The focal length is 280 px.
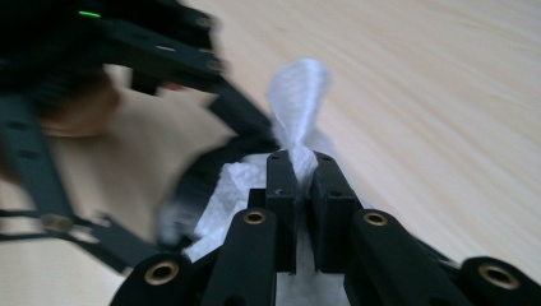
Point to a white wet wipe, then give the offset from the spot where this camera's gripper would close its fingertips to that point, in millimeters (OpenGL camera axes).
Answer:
[297, 106], offset (1, 23, 14)

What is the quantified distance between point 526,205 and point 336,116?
122mm

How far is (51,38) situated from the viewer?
0.101 m

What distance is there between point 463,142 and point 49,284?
26.0 centimetres

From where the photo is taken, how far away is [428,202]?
162 millimetres

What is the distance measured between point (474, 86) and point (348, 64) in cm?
9.8

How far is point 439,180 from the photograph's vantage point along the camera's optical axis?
170 mm

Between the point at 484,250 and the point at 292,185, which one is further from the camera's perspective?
the point at 484,250

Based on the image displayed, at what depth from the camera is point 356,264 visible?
2.61 inches

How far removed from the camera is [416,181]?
0.170 meters

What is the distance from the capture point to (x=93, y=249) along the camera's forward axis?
0.096 metres

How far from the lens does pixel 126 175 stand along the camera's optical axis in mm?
178

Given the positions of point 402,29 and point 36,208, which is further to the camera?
point 402,29

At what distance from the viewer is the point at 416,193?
0.166 m

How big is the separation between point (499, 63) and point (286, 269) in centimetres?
26.7

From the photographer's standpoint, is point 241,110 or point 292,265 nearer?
point 292,265

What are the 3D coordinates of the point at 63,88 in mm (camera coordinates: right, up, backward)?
(-84, 26, -111)

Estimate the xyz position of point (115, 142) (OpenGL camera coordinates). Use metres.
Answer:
(-0.109, 0.007, -0.194)
